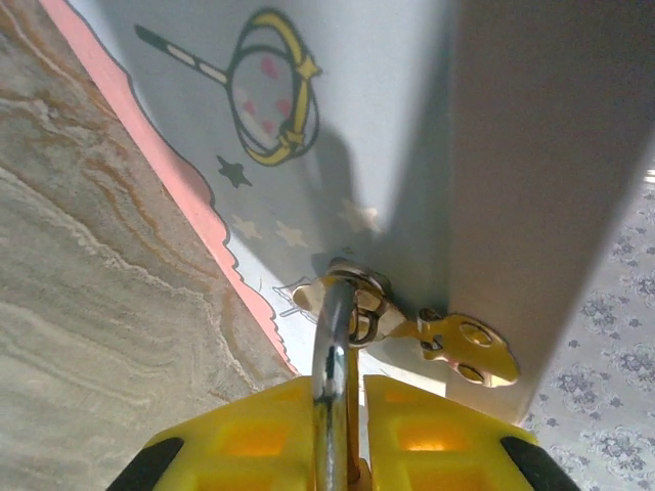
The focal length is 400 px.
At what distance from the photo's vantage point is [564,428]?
1.775 ft

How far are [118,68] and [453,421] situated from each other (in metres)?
0.081

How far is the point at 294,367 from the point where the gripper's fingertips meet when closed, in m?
0.055

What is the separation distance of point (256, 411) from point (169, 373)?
0.119 ft

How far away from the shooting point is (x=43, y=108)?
0.195ft

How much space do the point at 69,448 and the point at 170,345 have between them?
0.027 m

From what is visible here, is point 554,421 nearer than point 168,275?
No

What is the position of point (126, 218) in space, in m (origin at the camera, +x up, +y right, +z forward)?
(0.005, -0.039, 0.076)

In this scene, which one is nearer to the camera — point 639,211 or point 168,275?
point 168,275

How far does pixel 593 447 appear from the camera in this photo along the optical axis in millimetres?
523

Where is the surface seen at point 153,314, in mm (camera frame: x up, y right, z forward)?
(-15, -39, 88)

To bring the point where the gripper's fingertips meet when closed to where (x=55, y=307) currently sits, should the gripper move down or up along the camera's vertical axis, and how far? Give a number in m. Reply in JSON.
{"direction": "up", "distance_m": 0.024}

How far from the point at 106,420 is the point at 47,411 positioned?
0.014 metres

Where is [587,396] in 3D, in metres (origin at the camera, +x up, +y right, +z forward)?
(-0.207, 0.352, 0.547)

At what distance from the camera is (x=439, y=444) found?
6.9 centimetres

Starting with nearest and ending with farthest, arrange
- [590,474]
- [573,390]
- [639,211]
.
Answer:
[590,474] < [573,390] < [639,211]

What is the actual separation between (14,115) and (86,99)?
0.035 ft

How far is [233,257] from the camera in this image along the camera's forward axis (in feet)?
0.318

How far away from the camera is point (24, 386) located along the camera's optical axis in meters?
0.068

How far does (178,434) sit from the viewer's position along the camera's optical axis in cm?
6.4

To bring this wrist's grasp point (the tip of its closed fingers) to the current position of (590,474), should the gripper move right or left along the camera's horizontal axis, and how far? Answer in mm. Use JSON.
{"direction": "right", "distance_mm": 331}

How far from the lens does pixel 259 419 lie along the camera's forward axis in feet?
0.229

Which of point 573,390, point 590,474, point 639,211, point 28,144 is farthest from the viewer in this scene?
point 639,211

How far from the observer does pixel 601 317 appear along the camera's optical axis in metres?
0.580

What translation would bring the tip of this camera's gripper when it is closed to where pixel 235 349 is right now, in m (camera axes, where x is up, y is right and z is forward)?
(0.005, -0.030, 0.025)

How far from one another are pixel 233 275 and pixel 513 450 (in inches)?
2.89
